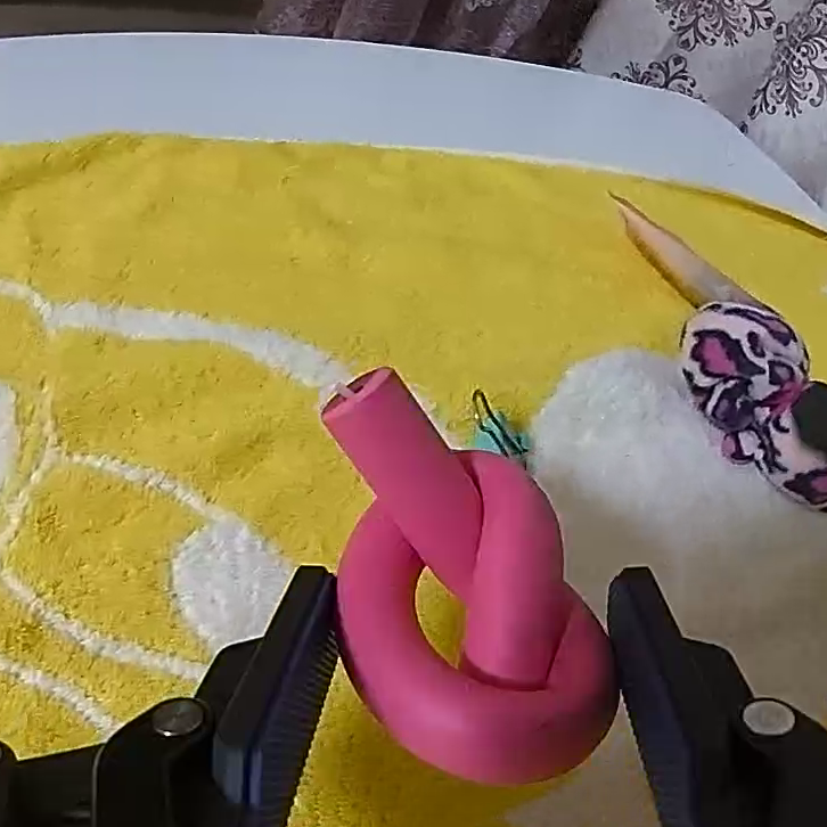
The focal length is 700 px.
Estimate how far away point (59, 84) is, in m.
0.292
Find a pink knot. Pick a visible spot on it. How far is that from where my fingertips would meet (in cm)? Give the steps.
Where the fingertips would meet: at (472, 583), depth ≈ 13.1 cm
Pink knot: at (523, 703), depth ≈ 9.6 cm
Forward = object depth - fingertip depth = 9.6 - 13.1 = -3.5 cm
Right of the fingertips ≈ 0.8 cm
Down from the fingertips ≈ 0.9 cm
Total distance = √(forward² + right² + down²) = √((-3.5)² + 0.8² + 0.9²) = 3.7 cm
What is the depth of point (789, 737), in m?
0.073
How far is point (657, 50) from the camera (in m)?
0.620
